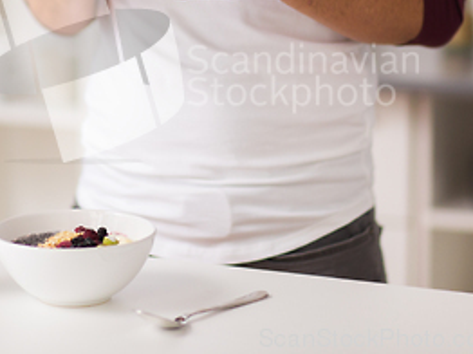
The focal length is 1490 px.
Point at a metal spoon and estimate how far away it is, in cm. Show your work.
Location: (203, 311)
Edges: (138, 315), (268, 295)
Span in pixels = √((268 - 138)² + (315 - 295)²) = 132 px
True span ≈ 12.3 cm
Distance from the camera = focal length × true span / span in pixels = 1490 × 12.3 / 132 = 138.8 cm
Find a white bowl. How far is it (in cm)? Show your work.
Location: (76, 260)
Edges: (0, 257), (148, 253)
Span in pixels = √((148 - 0)² + (257 - 253)²) = 148 px
True span ≈ 14.0 cm
Distance from the camera = focal length × true span / span in pixels = 1490 × 14.0 / 148 = 140.9 cm
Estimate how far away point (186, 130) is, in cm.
176.3
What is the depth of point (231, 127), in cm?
176.0
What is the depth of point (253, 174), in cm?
176.5
